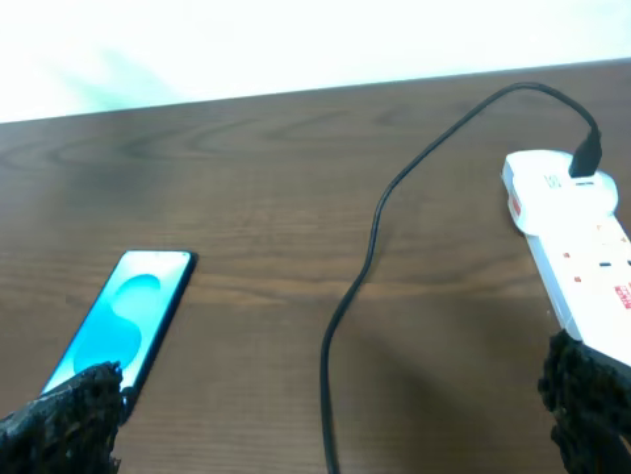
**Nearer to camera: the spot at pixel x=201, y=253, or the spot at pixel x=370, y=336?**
the spot at pixel x=370, y=336

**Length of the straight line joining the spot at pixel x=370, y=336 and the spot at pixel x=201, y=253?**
0.180 metres

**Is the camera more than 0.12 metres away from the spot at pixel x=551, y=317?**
yes

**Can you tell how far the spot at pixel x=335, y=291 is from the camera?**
0.351 metres

